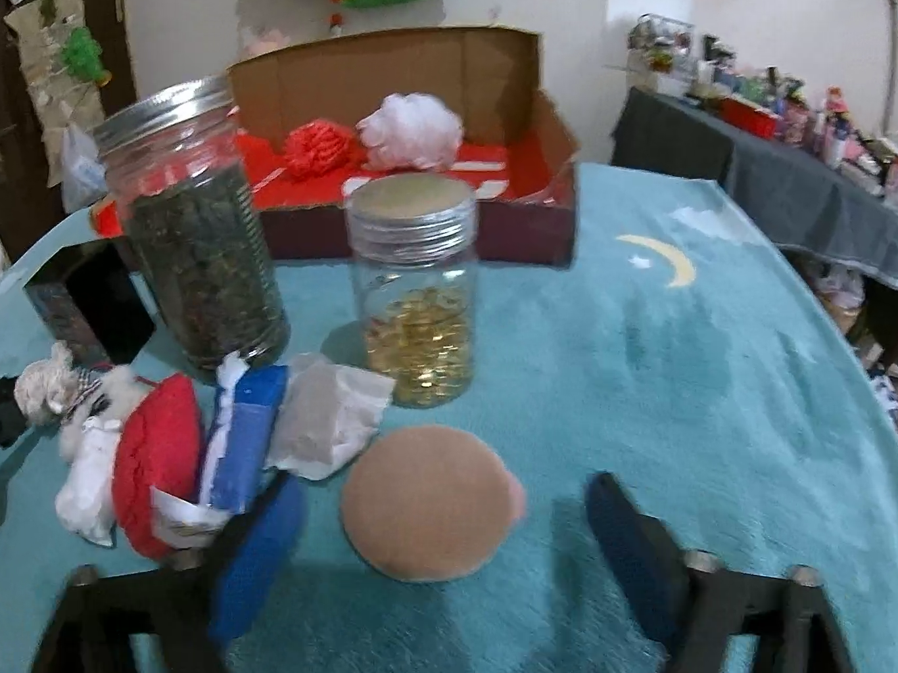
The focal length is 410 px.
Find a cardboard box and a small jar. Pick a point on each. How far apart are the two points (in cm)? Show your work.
Cardboard box: at (483, 73), depth ~ 34.0 cm
Small jar: at (410, 225), depth ~ 10.9 cm
Difference across the image ~ 27.0 cm
Depth difference = 34.0 - 10.9 = 23.1 cm
Straight-line distance = sqrt(difference across the image**2 + depth difference**2) = sqrt(27.0**2 + 23.1**2) = 35.5 cm
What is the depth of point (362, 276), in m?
0.131
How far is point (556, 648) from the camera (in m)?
0.091
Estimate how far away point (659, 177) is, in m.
0.365
